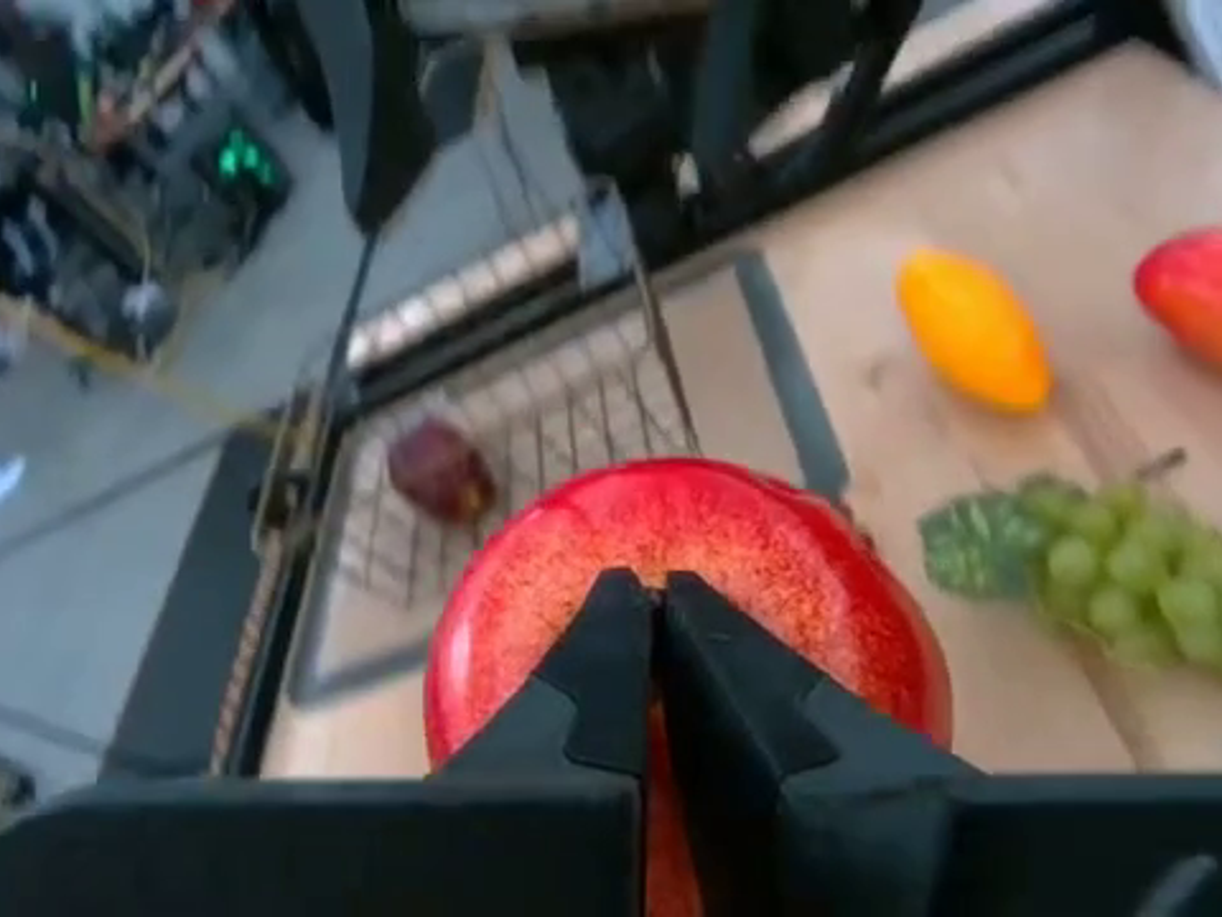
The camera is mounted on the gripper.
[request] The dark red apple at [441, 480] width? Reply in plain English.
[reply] The true width of the dark red apple at [441, 480] is 8.3 cm.
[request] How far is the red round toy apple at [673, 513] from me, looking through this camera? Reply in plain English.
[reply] Judging by eye, the red round toy apple at [673, 513] is 11.4 cm from the camera.
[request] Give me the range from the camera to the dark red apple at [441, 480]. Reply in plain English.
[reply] The camera sees the dark red apple at [441, 480] at a depth of 58.4 cm.
